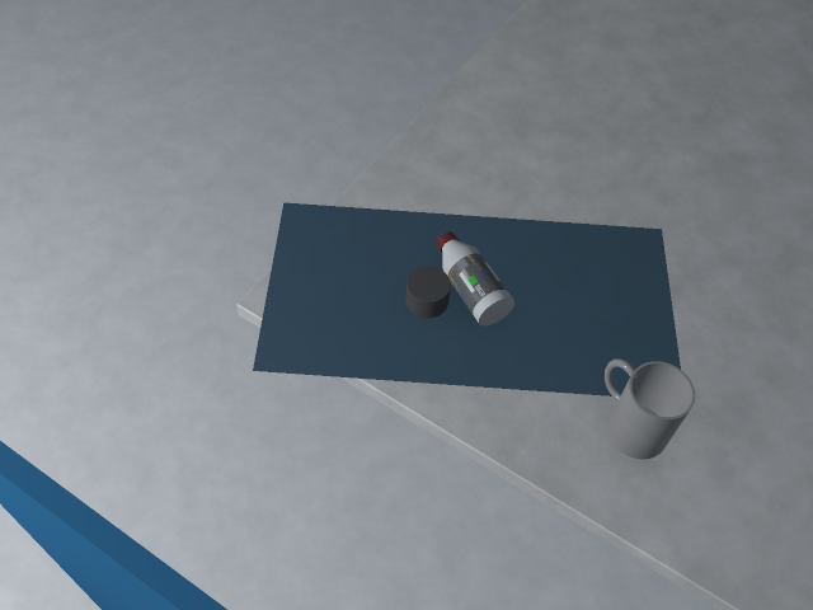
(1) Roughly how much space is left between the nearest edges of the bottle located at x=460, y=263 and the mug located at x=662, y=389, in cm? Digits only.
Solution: 15.3
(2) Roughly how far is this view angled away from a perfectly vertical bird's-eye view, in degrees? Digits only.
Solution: 34
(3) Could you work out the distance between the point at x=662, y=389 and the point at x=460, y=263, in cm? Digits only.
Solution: 30.6
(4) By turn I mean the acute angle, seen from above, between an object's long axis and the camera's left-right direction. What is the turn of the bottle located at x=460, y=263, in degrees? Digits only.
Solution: 62
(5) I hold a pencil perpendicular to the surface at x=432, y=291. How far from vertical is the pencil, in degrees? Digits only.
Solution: 0
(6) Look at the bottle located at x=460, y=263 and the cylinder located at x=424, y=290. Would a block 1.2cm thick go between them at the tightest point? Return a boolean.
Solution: False
